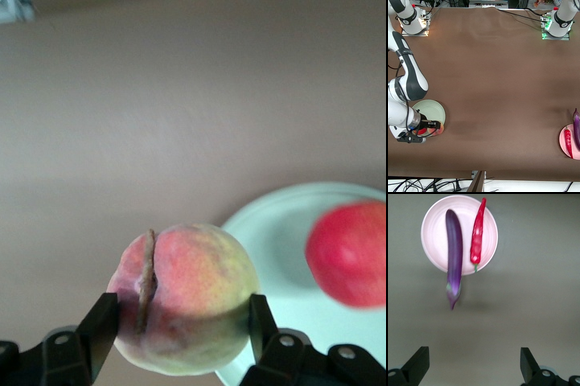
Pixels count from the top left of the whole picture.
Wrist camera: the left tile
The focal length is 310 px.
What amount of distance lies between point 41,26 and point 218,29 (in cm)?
18.6

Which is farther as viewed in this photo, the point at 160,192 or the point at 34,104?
the point at 34,104

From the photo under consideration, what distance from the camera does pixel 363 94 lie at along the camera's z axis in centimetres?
25.2

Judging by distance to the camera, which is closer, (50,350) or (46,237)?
(50,350)

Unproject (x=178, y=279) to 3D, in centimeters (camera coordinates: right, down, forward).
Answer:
(-0.6, 4.0, 14.4)

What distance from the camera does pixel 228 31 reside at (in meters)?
0.276

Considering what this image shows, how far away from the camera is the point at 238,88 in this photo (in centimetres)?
27.9

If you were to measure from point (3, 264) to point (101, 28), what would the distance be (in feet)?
0.935

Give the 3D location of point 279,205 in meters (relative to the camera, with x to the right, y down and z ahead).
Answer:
(0.075, 0.011, 0.268)

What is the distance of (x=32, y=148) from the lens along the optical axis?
1.124 ft

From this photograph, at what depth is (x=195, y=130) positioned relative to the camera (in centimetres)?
29.4

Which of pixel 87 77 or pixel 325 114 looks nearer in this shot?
pixel 325 114

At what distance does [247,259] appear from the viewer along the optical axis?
0.535ft

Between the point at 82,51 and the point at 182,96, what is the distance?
11.5 centimetres

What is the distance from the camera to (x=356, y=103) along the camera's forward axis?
255 mm

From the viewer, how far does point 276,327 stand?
0.395 feet

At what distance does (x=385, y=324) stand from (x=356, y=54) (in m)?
0.233
